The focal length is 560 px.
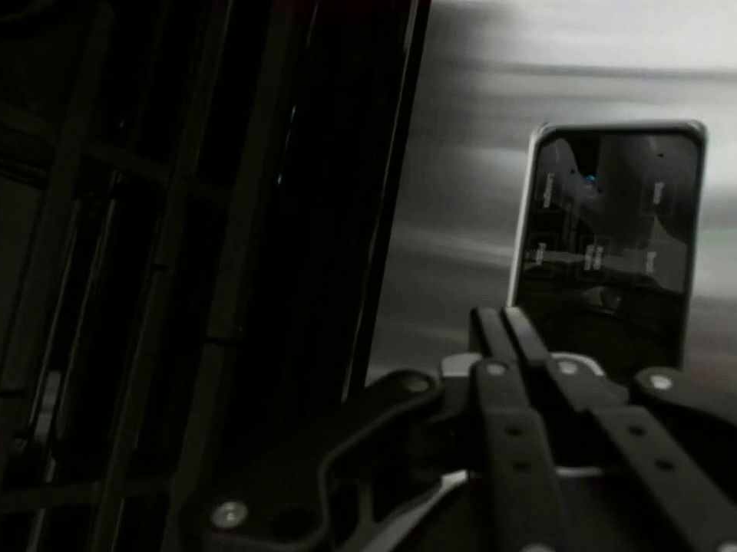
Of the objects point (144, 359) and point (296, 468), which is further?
point (144, 359)

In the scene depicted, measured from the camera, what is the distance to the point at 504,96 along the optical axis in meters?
0.25

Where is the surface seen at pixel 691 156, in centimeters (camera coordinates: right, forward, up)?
(12.5, 21.2, 4.7)

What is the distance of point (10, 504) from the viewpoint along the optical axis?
228 millimetres

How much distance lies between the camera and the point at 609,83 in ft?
0.76

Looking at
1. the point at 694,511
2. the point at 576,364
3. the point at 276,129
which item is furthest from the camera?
the point at 276,129

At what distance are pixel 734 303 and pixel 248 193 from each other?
0.760 feet

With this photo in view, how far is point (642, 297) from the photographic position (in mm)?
214

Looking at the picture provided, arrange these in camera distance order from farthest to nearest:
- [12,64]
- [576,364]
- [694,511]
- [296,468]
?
[12,64] > [576,364] > [296,468] > [694,511]

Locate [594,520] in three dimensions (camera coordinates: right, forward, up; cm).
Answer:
(3.4, 8.3, -3.7)

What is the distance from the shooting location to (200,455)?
0.29m

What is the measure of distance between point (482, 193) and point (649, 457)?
0.576 ft

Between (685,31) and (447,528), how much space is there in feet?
0.74

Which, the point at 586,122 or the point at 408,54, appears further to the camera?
the point at 408,54

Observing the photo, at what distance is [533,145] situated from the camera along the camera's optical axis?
243 millimetres

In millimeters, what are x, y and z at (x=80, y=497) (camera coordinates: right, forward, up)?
(-124, 251, -96)

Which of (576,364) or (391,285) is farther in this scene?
(391,285)

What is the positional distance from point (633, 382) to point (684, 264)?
112mm

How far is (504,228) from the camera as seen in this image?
0.24m

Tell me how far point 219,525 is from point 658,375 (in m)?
0.09

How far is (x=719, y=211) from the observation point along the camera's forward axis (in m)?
0.20

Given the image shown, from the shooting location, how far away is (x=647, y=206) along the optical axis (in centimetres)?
21.8

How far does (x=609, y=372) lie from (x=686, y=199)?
0.240ft
